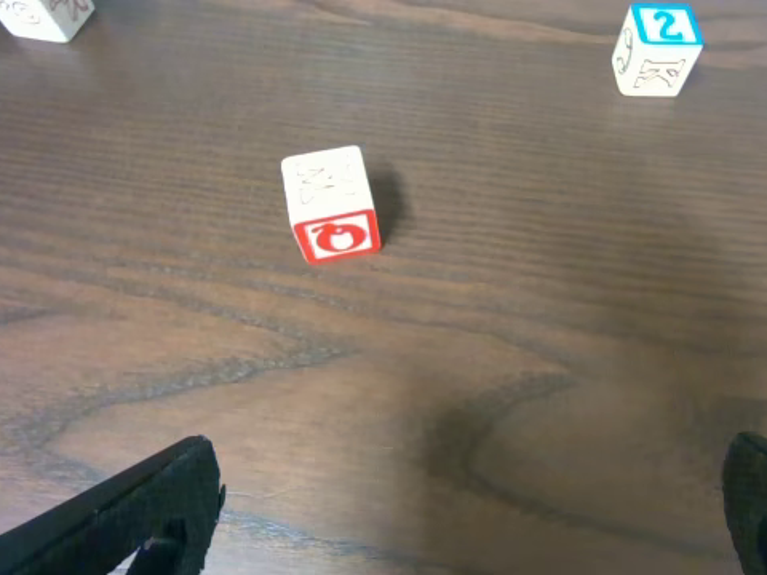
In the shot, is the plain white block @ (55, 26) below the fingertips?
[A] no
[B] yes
A

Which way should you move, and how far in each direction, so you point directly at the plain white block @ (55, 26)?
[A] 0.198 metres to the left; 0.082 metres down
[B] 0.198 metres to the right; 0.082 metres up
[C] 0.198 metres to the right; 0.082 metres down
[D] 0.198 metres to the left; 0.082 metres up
D

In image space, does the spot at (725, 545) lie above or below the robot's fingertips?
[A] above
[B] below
B

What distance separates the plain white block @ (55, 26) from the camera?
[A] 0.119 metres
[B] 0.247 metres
B

